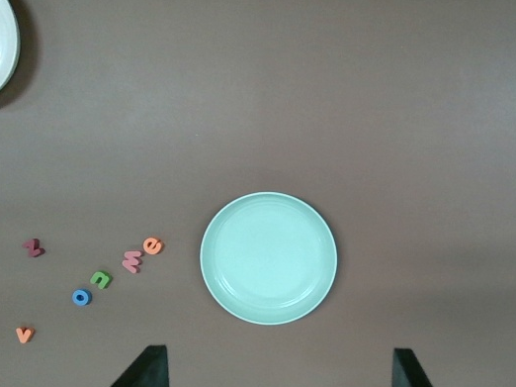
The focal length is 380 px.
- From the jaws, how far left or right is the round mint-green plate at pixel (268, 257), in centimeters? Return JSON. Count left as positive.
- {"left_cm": 4.6}
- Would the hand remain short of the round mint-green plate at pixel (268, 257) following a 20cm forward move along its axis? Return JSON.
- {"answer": true}
